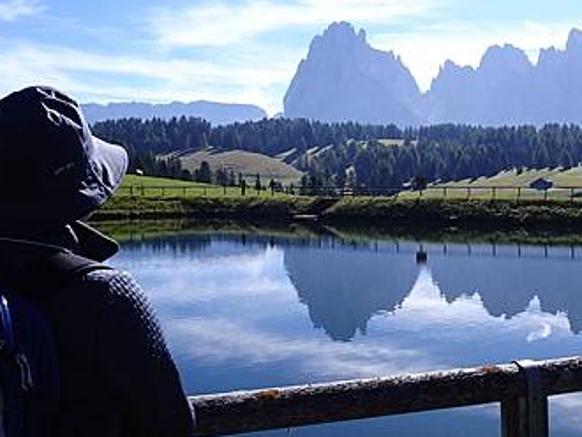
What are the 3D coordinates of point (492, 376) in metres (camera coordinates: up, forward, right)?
(-0.58, 3.10, 0.75)

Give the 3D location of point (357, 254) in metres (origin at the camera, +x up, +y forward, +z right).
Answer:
(-2.03, 47.25, 3.75)

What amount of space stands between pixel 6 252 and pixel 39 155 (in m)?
0.25

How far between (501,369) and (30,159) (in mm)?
1889

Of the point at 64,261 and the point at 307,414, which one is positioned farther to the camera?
the point at 307,414

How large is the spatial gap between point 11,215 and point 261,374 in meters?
15.8

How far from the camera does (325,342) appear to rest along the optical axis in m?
21.8

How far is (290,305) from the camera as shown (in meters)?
28.9

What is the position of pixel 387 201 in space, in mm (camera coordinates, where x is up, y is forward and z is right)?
(1494, 74170, 8567)

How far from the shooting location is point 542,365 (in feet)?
10.3

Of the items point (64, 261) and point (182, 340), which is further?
point (182, 340)

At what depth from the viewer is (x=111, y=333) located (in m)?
1.96

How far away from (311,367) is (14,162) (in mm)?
16679

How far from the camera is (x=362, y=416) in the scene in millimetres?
2993

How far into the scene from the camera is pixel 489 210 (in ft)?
216

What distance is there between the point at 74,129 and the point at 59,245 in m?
0.30

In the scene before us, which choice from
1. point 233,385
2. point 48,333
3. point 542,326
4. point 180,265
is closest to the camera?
point 48,333

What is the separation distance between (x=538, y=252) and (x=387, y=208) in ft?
89.5

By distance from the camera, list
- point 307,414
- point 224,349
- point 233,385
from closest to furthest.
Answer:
point 307,414 < point 233,385 < point 224,349

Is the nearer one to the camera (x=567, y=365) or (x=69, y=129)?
(x=69, y=129)

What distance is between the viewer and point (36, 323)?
1.90m

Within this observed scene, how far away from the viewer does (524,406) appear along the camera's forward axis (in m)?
3.16

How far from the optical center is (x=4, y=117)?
210 centimetres
